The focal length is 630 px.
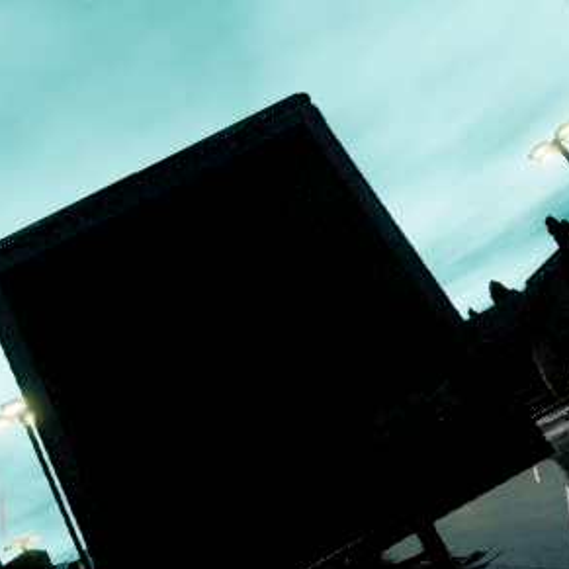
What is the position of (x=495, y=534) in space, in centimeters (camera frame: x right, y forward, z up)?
(321, 964, -388)

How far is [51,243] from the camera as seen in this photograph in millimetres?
4083

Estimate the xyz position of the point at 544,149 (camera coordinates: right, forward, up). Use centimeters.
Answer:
(1077, 2807, 554)

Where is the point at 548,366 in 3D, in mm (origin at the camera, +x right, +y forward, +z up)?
(17541, 43500, -5707)

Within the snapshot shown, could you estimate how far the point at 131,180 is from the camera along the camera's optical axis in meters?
4.32

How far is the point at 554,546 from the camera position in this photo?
7.05 metres

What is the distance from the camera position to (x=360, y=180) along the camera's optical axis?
169 inches

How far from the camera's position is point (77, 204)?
4.21 meters

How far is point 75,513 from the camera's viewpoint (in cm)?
348

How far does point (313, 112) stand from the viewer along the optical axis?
4495 mm

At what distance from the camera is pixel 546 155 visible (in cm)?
2888

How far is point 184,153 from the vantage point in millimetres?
4395
